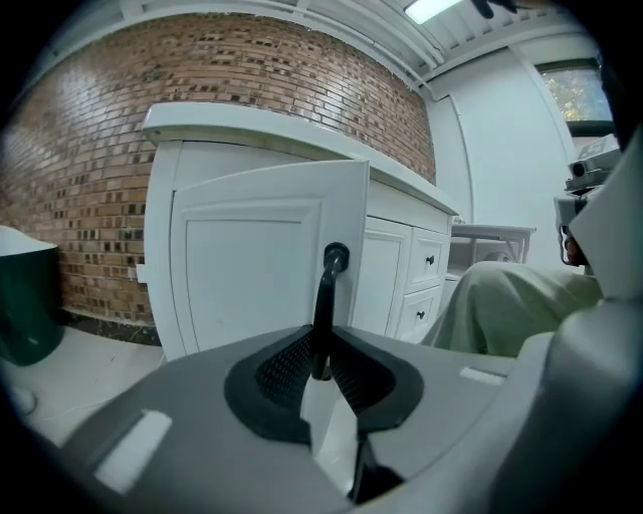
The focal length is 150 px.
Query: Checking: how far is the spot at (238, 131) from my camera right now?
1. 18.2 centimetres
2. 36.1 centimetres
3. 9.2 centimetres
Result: 1.
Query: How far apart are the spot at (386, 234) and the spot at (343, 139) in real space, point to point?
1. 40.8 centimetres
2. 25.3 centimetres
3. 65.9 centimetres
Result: 2.
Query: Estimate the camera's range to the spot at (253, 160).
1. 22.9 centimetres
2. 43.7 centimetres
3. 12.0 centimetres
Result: 1.
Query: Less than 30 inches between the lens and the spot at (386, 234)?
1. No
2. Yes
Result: 2.
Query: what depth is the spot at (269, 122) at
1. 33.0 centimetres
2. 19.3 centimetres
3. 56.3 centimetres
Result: 2.
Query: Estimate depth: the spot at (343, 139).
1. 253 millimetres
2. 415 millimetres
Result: 1.
